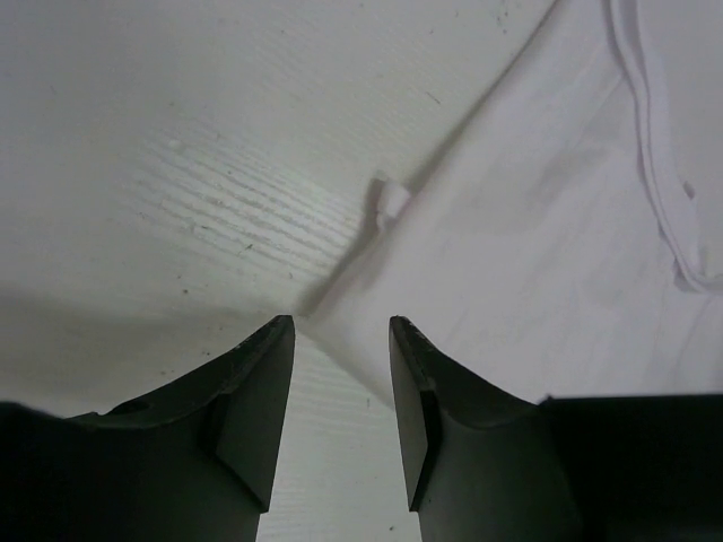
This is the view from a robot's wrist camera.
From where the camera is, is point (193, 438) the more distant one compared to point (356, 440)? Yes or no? no
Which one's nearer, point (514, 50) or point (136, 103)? Comparing point (514, 50) with point (136, 103), the nearer to the camera is point (136, 103).
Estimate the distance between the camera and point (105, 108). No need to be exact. The picture puts point (105, 108) at a depth of 13 cm.
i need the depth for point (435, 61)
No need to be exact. Relative to the camera, point (435, 61) sits at a depth of 20 cm.
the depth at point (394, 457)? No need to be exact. From where the picture was taken, point (394, 457) is about 22 cm away.
